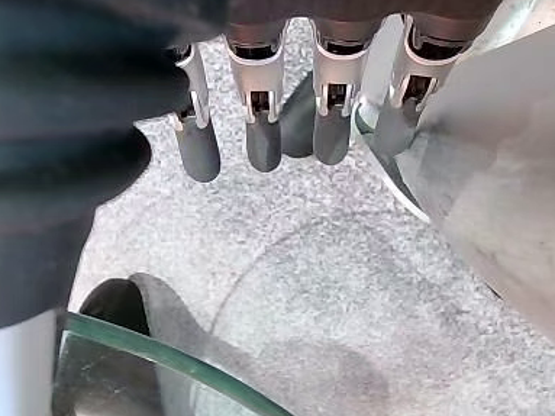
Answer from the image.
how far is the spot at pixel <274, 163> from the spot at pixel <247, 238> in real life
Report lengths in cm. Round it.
46 centimeters
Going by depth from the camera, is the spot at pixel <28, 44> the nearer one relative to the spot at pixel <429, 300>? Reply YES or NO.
YES
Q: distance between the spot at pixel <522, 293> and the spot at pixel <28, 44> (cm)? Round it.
10 centimeters
